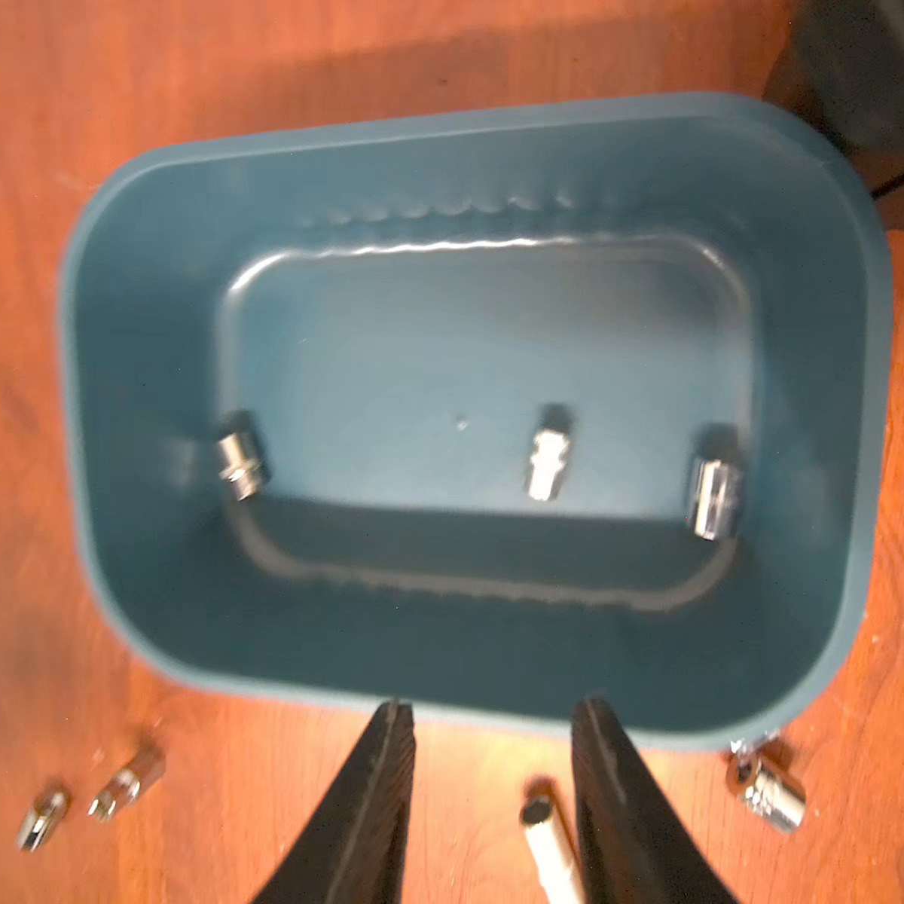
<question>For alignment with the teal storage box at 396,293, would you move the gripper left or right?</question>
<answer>left</answer>
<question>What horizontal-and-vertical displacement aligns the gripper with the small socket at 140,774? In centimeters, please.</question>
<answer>left by 18.3 centimeters; down by 16.2 centimeters</answer>
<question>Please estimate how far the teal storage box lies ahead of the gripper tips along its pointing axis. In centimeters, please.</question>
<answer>15.1 centimeters</answer>
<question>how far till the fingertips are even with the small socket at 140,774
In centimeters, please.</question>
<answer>9.5 centimeters</answer>
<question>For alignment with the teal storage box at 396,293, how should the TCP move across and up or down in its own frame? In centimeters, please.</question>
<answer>left by 4.6 centimeters; up by 4.7 centimeters</answer>
